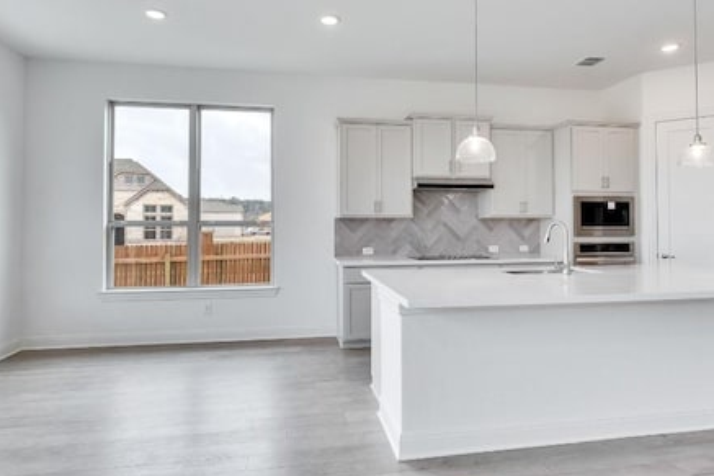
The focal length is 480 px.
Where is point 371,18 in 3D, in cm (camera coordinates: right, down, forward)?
(12, -170, 366)

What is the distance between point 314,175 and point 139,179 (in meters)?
1.77

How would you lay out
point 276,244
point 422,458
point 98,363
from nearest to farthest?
point 422,458
point 98,363
point 276,244

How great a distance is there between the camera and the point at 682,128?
181 inches

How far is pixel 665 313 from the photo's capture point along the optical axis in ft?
8.91

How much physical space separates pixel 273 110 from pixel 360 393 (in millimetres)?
3099

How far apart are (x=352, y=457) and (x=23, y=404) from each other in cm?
234

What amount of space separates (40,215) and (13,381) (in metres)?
1.67

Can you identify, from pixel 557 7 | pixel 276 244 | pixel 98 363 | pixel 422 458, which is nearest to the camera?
pixel 422 458

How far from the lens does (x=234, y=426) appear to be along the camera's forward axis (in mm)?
2957

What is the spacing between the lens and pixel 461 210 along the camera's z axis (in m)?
5.39

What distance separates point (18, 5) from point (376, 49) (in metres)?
2.76

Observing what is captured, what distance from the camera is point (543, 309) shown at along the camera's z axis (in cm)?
262

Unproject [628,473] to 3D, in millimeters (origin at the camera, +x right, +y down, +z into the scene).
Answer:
(1307, 1127, 2319)

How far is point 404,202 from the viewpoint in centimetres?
500

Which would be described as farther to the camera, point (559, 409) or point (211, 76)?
point (211, 76)

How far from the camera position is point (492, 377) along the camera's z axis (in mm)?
2587

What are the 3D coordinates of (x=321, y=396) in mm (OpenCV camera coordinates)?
(-243, 1094, 3414)

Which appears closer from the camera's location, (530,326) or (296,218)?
(530,326)

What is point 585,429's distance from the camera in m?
2.67

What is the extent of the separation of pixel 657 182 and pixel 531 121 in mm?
1465

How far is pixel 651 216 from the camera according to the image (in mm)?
4845

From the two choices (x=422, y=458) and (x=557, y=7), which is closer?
(x=422, y=458)
